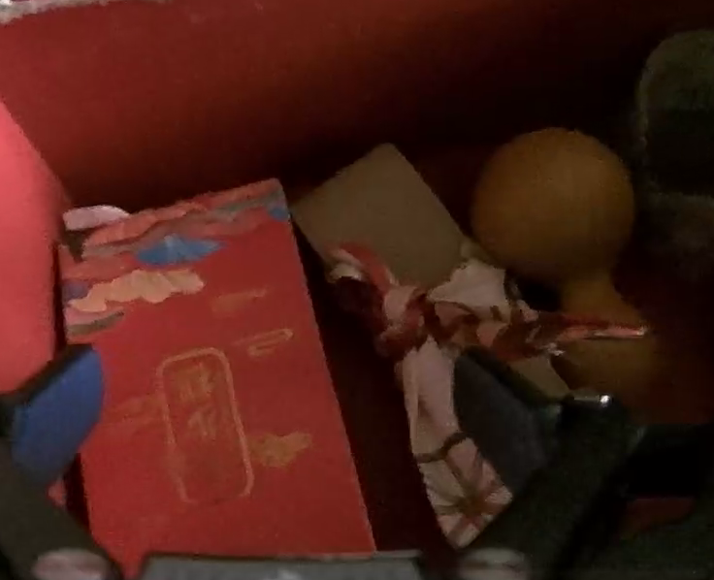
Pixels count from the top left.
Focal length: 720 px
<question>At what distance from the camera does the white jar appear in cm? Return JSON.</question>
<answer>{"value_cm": null}</answer>
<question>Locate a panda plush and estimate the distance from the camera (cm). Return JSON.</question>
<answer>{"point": null, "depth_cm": null}</answer>
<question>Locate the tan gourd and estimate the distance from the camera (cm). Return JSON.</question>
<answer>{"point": [551, 197], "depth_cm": 22.5}</answer>
